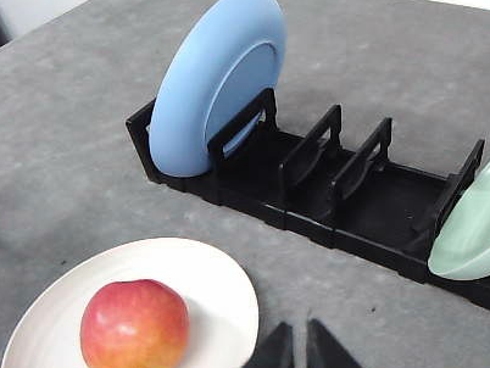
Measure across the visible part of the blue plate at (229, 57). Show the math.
Actual span: about 18.3 cm
Edges: (152, 159), (276, 2)
Span in the image = sqrt((276 - 152)^2 + (159 - 2)^2) = 200 px
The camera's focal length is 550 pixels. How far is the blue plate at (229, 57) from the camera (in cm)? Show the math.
Depth = focal length * actual span / span in the image = 550 * 18.3 / 200 = 50.3 cm
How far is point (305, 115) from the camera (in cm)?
65.8
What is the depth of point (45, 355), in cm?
44.4
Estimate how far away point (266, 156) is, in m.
0.59
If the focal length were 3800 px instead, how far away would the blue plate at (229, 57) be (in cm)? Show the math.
Depth = focal length * actual span / span in the image = 3800 * 18.3 / 200 = 347.7 cm
